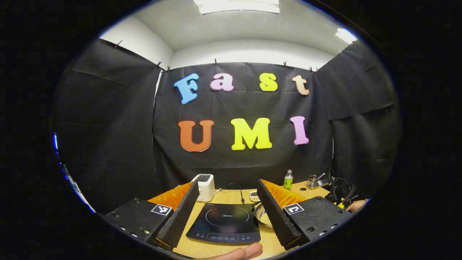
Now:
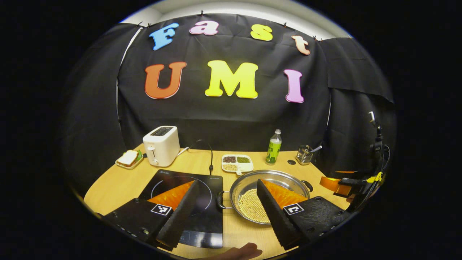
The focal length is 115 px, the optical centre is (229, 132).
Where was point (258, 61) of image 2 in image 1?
[269, 114]
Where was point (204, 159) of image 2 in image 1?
[236, 195]
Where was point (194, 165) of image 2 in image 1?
[229, 199]
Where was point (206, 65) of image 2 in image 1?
[229, 124]
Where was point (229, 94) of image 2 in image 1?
[250, 147]
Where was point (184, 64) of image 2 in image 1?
[212, 122]
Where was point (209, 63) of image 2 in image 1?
[232, 121]
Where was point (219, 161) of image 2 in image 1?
[248, 196]
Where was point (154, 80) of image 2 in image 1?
[188, 135]
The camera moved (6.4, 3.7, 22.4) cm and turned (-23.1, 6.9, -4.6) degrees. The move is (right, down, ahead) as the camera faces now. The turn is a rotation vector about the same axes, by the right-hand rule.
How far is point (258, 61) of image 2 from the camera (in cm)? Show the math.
Same point in image 1: (269, 114)
Lens distortion: too large to triangulate
Depth ~ 64.0 cm
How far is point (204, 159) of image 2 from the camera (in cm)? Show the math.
Same point in image 1: (236, 195)
Lens distortion: too large to triangulate
Depth ~ 57.2 cm
